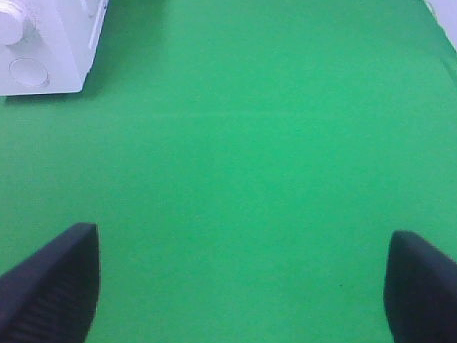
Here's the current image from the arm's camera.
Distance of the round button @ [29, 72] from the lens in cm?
49.8 cm
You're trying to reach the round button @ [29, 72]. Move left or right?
left
